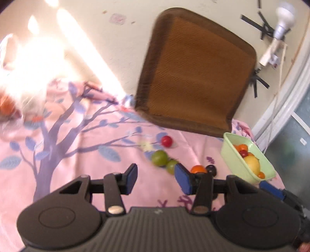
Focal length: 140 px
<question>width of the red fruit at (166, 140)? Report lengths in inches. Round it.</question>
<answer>About 1 inch</answer>
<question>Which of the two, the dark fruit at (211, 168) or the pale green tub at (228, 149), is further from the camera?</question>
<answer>The pale green tub</answer>
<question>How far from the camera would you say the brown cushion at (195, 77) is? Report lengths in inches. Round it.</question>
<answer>About 16 inches</answer>
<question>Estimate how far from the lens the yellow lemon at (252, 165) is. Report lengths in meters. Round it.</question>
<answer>About 0.30 meters</answer>
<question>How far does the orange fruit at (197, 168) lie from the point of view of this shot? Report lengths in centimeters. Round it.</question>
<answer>About 25 centimeters</answer>
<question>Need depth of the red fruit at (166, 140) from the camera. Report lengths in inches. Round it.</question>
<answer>About 12 inches</answer>
